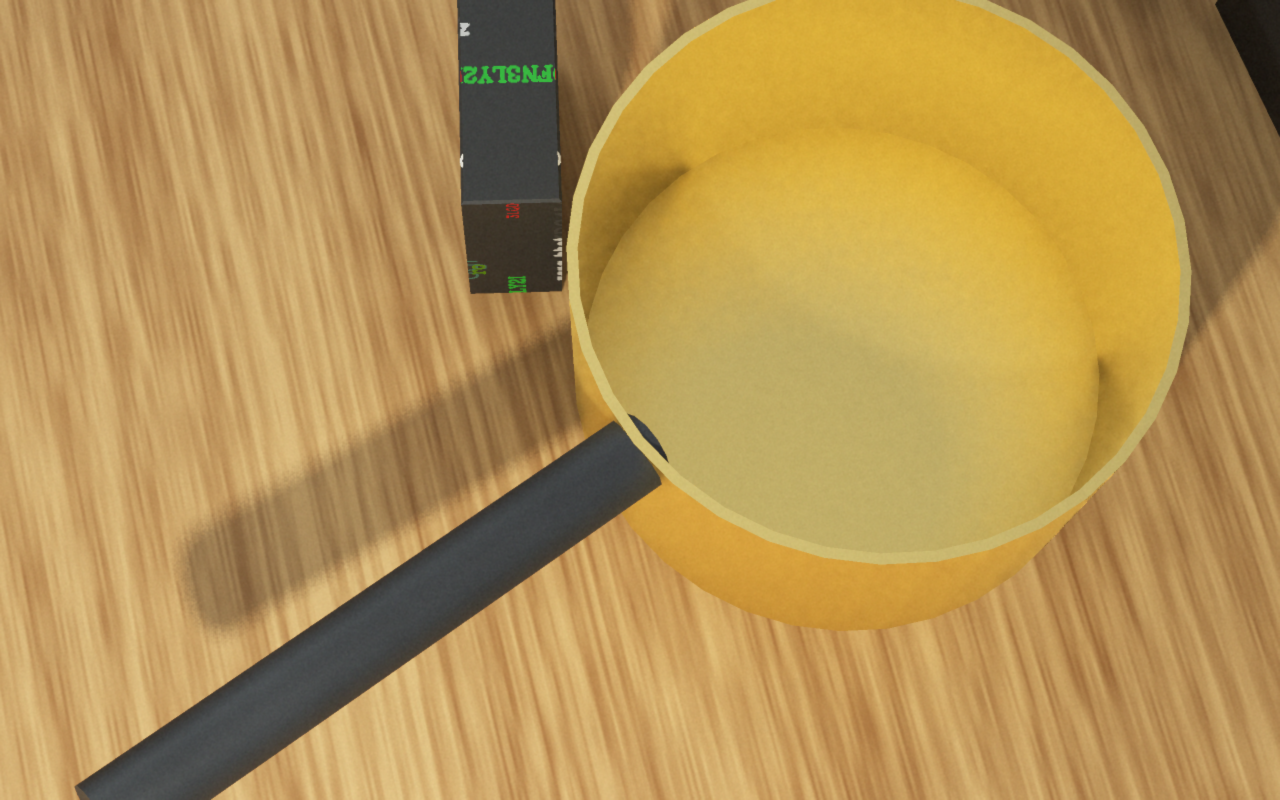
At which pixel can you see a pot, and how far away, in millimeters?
(802, 347), 737 millimeters

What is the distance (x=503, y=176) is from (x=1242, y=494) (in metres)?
0.247

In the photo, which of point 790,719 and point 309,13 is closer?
point 790,719

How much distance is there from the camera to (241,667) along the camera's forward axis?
27.79 inches

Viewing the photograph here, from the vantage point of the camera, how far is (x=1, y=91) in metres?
0.759

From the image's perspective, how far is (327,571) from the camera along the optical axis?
28.16 inches

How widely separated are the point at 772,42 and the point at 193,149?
19.0cm

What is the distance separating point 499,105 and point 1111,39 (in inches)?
8.57

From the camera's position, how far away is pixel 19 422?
0.726 meters

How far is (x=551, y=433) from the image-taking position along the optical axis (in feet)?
2.397

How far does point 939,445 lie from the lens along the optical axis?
729 millimetres

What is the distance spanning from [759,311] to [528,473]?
8.8cm

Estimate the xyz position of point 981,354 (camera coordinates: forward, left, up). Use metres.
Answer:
(0.738, -0.105, 0.014)

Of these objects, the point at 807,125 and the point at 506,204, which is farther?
the point at 807,125

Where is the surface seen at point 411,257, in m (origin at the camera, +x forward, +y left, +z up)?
(0.746, 0.071, 0.044)

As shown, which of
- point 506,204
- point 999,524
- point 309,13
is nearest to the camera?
point 506,204

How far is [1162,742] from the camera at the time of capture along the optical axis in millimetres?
708

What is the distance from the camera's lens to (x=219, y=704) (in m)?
0.585
